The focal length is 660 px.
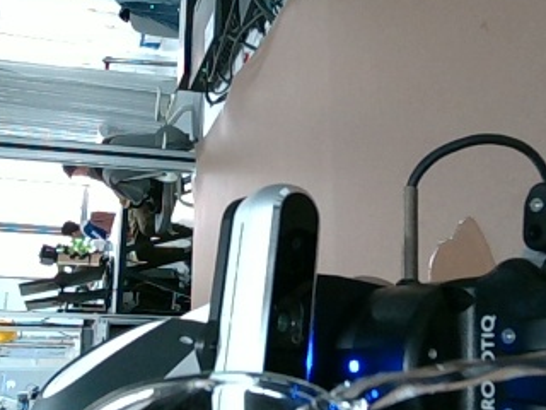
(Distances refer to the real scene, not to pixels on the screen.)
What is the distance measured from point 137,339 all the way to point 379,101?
35.3 centimetres

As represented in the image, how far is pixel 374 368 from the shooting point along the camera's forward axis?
0.781ft

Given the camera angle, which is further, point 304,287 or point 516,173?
point 516,173

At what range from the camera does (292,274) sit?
21.9 centimetres

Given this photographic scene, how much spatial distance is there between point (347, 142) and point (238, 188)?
0.430 metres

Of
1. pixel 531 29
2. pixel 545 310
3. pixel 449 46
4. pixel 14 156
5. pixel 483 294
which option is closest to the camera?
pixel 545 310

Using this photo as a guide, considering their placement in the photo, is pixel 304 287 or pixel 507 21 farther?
pixel 507 21

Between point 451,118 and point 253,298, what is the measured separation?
0.929ft

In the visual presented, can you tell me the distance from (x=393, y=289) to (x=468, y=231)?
0.600 feet

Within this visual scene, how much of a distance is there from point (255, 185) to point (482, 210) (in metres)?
0.557

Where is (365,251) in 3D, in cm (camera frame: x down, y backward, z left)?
(4.0, -57.2, -8.0)

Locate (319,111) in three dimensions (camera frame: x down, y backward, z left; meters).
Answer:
(-0.100, -0.705, -0.051)

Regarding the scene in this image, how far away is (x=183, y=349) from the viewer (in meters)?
0.257

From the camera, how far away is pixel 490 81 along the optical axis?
1.339 feet

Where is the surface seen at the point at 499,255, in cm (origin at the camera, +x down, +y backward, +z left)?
(2.9, -39.3, -13.4)

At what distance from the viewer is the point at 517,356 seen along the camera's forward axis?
0.214 meters

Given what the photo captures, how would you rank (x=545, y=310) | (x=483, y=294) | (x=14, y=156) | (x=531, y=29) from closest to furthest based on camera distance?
(x=545, y=310) < (x=483, y=294) < (x=531, y=29) < (x=14, y=156)

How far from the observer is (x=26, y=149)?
50.94 inches

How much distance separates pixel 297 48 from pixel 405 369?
619 millimetres

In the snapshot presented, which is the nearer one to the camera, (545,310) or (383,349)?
(545,310)

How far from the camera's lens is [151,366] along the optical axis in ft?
0.862

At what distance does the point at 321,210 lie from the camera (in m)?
0.681

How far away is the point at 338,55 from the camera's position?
2.182ft
